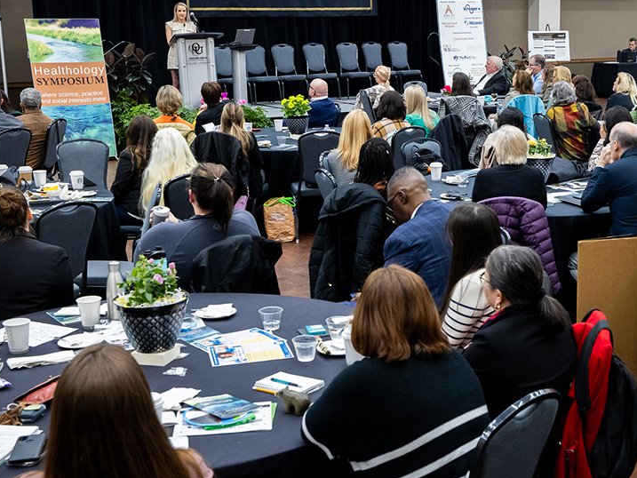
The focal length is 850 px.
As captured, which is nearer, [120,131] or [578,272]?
[578,272]

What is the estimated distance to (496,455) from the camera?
209 centimetres

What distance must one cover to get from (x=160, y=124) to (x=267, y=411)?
523cm

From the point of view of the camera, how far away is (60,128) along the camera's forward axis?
8.11m

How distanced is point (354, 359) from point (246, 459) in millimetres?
670

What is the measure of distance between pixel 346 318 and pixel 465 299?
0.46 metres

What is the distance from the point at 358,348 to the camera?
7.15 feet

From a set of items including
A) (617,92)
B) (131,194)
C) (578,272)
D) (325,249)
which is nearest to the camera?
(578,272)

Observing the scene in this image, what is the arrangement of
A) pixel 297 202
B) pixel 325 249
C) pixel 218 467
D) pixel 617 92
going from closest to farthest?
pixel 218 467, pixel 325 249, pixel 297 202, pixel 617 92

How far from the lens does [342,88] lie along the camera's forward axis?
1516 centimetres

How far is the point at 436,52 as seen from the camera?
1560cm

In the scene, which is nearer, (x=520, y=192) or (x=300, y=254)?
(x=520, y=192)

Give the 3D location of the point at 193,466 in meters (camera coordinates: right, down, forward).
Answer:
(-0.26, 0.47, 1.82)

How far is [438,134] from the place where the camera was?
752cm

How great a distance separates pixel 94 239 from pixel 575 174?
349 centimetres

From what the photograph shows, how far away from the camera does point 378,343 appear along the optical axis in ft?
7.04

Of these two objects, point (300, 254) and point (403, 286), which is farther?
point (300, 254)

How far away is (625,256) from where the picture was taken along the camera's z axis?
12.3 feet

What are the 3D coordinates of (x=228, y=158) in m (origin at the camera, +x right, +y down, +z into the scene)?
(-0.69, -0.63, 6.68)

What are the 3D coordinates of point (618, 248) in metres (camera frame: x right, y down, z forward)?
(1.34, 0.04, 3.70)

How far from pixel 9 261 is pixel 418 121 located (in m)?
4.68

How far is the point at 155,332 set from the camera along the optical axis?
9.28ft

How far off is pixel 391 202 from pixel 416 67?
456 inches
